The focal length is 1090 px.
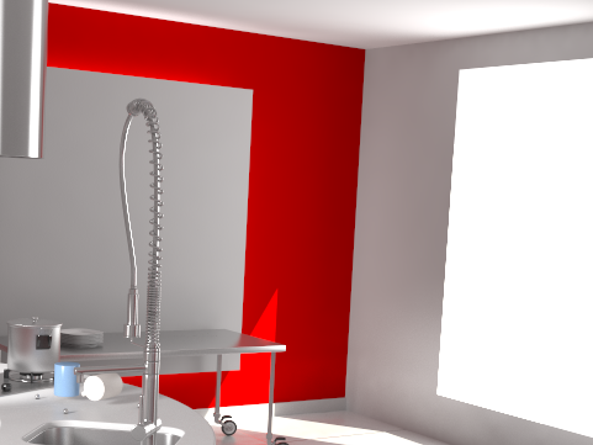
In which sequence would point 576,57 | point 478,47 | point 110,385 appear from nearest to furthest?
point 110,385 → point 576,57 → point 478,47

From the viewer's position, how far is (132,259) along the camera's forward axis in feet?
9.26

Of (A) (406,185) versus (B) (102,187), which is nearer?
(B) (102,187)

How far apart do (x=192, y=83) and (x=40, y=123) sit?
3080 mm

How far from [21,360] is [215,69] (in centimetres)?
381

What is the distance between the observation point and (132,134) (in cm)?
658

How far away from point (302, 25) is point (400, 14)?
32.8 inches

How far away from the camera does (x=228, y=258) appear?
699 centimetres

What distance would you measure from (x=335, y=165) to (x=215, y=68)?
45.7 inches

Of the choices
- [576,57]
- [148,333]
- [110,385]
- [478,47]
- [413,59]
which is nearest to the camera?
[148,333]

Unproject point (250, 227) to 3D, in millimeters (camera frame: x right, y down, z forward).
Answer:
(-308, 36, 7428)

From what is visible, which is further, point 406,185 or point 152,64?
point 406,185

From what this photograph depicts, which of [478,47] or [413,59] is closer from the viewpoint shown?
[478,47]

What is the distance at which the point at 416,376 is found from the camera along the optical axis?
7.30 metres

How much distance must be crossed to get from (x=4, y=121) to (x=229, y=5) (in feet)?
9.61

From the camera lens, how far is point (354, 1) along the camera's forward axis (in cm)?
596

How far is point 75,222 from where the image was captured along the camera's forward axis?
252 inches

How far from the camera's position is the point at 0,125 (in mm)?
3573

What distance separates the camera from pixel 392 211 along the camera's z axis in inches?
298

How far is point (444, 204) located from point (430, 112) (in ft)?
2.03

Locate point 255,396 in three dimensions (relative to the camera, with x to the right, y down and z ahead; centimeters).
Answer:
(-28, 121, 752)

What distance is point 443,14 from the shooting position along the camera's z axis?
20.3 ft

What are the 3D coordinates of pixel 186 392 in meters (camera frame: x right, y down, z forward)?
(-0.73, 1.13, 7.22)
